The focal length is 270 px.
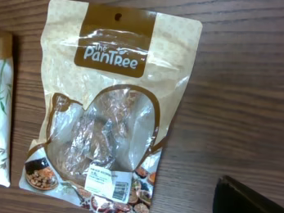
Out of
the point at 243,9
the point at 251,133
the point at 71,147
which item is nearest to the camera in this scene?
the point at 243,9

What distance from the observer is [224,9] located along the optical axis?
251mm

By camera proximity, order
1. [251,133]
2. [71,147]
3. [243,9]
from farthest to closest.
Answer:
1. [71,147]
2. [251,133]
3. [243,9]

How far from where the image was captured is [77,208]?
1.117ft

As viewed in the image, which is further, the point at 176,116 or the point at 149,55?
the point at 176,116

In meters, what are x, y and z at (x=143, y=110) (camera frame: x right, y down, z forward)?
(0.001, 0.004, 0.271)

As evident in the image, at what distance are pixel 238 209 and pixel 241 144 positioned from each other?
0.20 m

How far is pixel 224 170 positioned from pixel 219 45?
0.407 ft

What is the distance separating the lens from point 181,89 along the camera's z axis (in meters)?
0.27

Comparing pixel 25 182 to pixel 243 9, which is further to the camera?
pixel 25 182

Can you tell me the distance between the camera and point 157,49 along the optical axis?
25.7 cm

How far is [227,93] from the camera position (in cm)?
26.8

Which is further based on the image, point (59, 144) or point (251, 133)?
point (59, 144)

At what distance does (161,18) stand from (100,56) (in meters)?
0.07

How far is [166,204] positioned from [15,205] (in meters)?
0.22

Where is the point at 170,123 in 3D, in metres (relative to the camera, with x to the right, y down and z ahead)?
(0.029, 0.017, 0.286)

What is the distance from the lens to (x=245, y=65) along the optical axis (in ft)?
0.85

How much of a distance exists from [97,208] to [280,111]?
0.699 feet

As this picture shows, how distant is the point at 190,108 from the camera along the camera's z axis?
0.28m

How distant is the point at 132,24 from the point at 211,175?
173mm

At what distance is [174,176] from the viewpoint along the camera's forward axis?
300mm

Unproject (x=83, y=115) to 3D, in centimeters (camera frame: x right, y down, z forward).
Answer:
(-6.3, 0.9, 28.3)

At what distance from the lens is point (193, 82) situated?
0.27m
